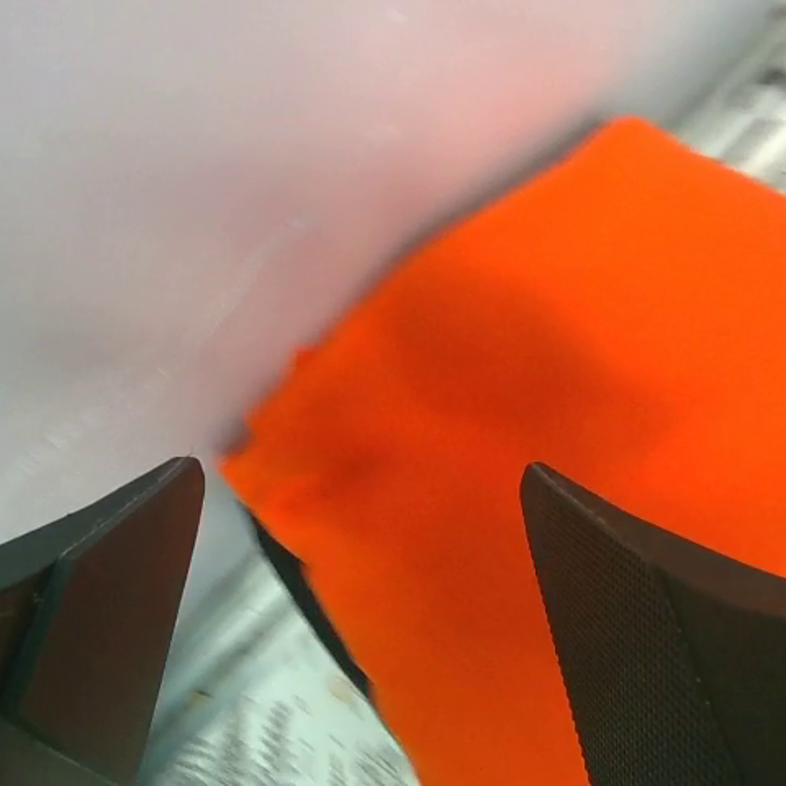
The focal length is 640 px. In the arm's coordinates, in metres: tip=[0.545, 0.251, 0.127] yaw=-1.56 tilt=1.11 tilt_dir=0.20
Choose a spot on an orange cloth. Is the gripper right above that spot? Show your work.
Orange cloth: at (649, 326)
Going straight down, the gripper lands at: (423, 490)
Gap right in the picture ≈ 0.070 m
Gap up in the picture ≈ 0.046 m
Picture right, in the arm's axes = (cos(yaw), sin(yaw)) = (cos(-1.56), sin(-1.56)) = (0.011, -1.000)
Picture up, in the arm's axes = (-sin(yaw), cos(yaw)) = (1.000, 0.011)
Move = gap right × picture right + gap up × picture up = 0.070 × (0.011, -1.000) + 0.046 × (1.000, 0.011) = (0.047, -0.069) m
New position = tip + move = (0.545, 0.251) + (0.047, -0.069) = (0.592, 0.182) m
Distance to move = √(0.047² + (-0.069)²) = 0.083 m
Lined up (within 0.02 m)? 0.083 ≥ 0.02, so no
